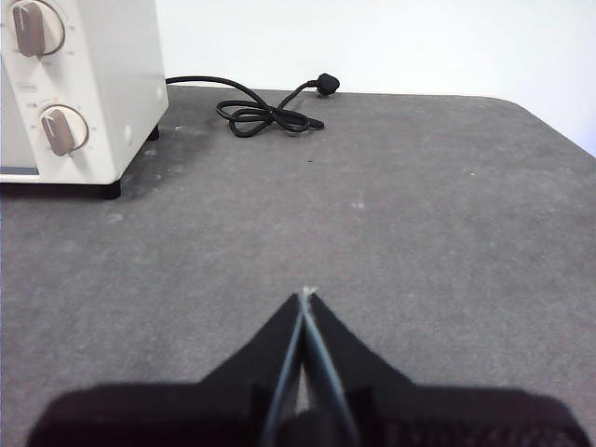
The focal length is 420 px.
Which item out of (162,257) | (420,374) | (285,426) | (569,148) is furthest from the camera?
(569,148)

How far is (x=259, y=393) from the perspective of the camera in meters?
0.062

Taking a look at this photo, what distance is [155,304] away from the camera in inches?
11.44

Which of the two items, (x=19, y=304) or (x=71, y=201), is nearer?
(x=19, y=304)

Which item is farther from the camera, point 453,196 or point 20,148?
point 453,196

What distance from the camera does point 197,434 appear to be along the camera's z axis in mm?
52

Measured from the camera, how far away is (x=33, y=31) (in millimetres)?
286

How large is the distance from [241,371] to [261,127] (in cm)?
50.3

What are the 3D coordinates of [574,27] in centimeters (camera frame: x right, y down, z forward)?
(43.7, -31.7, 68.2)

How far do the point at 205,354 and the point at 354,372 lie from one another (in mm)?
197

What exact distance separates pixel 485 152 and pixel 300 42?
1.138ft

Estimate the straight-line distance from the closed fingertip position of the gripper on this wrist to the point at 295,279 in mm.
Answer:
188

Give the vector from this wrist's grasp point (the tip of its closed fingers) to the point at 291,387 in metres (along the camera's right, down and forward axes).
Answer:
(-0.003, 0.014, -0.032)

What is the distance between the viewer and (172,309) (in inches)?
11.31

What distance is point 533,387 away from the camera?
9.97 inches

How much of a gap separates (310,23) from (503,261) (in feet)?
1.640

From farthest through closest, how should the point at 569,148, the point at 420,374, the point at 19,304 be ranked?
1. the point at 569,148
2. the point at 19,304
3. the point at 420,374

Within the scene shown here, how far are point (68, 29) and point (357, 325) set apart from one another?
0.290 metres

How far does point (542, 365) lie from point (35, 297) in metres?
0.338

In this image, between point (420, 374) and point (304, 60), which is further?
point (304, 60)

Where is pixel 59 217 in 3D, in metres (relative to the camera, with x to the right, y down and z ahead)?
(-0.216, -0.004, 0.369)

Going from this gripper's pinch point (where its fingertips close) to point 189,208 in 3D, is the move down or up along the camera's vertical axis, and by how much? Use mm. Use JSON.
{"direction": "up", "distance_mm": 39}

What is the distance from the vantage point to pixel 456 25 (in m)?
0.684

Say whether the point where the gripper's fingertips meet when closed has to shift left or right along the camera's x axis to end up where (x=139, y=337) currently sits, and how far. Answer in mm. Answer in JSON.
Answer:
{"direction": "left", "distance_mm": 105}

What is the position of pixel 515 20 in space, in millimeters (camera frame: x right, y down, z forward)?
(338, -326, 679)

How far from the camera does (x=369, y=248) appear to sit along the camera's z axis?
14.20 inches

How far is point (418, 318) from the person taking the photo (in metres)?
0.295
